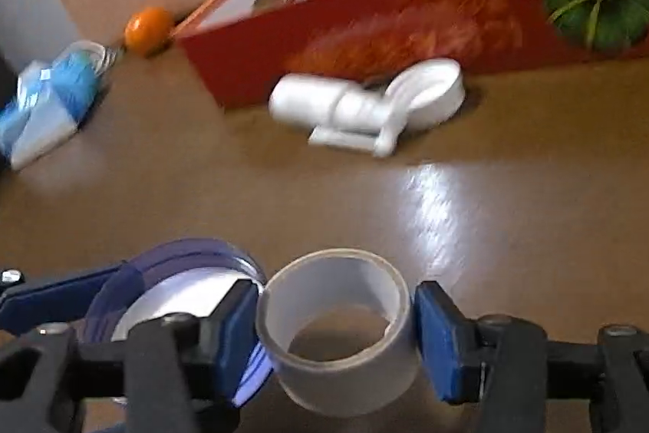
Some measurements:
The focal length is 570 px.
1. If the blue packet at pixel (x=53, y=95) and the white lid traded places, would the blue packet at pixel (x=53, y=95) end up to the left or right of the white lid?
right
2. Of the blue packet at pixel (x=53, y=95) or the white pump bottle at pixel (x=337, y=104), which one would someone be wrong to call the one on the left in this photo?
the white pump bottle
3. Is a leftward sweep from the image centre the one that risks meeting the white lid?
no
